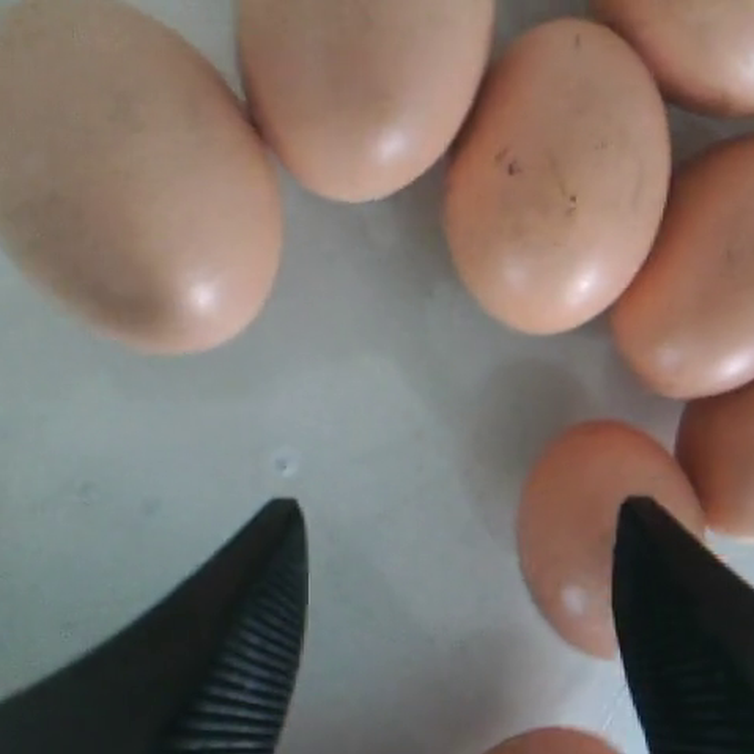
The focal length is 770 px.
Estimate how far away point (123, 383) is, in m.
0.165
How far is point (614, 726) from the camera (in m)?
0.230
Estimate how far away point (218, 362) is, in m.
0.170
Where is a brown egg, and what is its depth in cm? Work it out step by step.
Position in the image: (558, 181)
Edges: (503, 322), (618, 39)
Apparent size = √((618 − 503)² + (322 − 39)²) = 305 px
True size ≈ 5.5 cm
Depth = focal length × true size / apparent size = 770 × 5.5 / 305 = 13.9 cm
